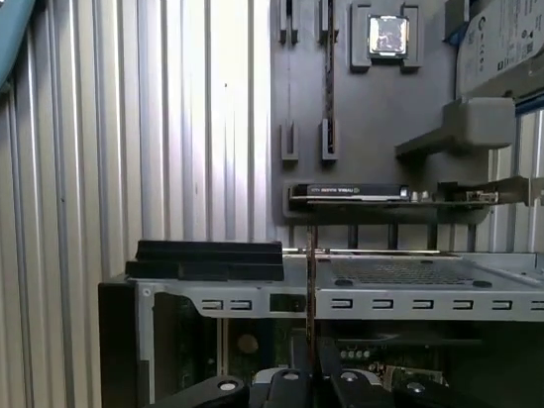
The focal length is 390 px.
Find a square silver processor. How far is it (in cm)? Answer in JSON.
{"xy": [386, 29], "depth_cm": 34.2}
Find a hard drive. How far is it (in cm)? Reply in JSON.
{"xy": [525, 49], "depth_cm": 26.3}
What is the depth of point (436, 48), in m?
0.355
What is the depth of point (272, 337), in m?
0.371
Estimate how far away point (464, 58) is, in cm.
33.8
